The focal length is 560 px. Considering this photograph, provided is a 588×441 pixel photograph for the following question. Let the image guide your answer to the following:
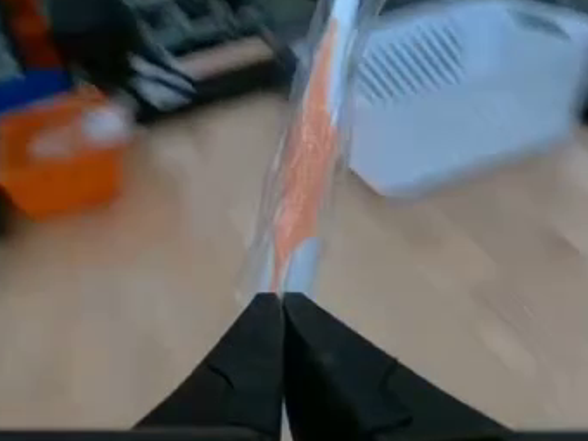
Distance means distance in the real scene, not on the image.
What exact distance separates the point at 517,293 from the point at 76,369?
271 millimetres

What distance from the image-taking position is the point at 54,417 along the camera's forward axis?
30.7cm

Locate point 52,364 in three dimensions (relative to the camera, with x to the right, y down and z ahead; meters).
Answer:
(-0.155, 0.093, 0.341)

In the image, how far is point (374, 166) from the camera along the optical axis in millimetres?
430

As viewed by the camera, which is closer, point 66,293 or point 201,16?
point 66,293

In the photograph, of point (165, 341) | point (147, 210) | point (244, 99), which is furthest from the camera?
point (244, 99)

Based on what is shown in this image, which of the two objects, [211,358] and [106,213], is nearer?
[211,358]

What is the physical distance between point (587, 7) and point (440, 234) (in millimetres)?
3253

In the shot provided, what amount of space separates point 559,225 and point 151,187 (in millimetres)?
329

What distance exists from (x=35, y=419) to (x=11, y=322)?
0.322ft

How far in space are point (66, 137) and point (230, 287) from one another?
267mm

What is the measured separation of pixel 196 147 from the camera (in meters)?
0.560

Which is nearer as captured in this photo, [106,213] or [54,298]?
[54,298]

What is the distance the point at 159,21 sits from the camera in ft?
6.701

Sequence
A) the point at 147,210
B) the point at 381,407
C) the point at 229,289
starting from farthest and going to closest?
the point at 147,210 → the point at 229,289 → the point at 381,407

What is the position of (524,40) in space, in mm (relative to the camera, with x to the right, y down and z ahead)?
(193, -152, 498)

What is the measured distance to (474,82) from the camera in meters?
0.399

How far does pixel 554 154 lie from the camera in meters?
0.461

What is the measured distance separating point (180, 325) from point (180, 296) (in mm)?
29

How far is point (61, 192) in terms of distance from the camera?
18.73 inches

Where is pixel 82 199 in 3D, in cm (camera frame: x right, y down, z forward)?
(-19.4, -1.9, 48.8)

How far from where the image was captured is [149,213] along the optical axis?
0.472 m

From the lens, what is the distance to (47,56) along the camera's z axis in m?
2.393
